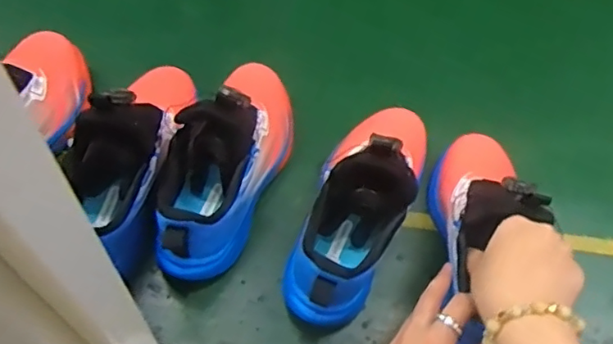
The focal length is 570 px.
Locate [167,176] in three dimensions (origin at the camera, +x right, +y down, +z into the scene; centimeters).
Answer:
(-12.0, 0.4, 48.9)

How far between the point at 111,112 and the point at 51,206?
28.1cm

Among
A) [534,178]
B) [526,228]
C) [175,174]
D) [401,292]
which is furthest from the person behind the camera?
[534,178]

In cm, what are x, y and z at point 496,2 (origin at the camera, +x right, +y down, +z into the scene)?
(32.7, -29.3, 97.6)

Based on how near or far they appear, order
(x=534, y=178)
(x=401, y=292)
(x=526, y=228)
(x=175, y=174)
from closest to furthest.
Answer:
(x=526, y=228) < (x=175, y=174) < (x=401, y=292) < (x=534, y=178)

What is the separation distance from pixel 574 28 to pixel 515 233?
2.216 ft

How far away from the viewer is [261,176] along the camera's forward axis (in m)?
0.533

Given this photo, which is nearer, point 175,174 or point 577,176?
point 175,174

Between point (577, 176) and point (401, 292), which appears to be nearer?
point (401, 292)

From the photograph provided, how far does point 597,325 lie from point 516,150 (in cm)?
21.2

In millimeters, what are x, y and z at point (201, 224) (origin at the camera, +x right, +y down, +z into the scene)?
(-85, 43, 459)

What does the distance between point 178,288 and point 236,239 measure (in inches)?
2.69

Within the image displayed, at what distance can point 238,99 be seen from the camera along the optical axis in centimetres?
47.1

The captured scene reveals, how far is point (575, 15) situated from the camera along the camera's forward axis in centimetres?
95.6

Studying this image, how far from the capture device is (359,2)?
0.929 meters

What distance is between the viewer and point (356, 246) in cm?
51.2

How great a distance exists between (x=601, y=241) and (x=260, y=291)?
346 mm

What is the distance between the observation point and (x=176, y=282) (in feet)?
1.690

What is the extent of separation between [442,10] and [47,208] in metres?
0.927

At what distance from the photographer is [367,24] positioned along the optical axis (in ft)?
3.088

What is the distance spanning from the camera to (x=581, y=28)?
95.2cm

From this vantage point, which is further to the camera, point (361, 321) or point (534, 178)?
point (534, 178)

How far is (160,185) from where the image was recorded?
0.492 m
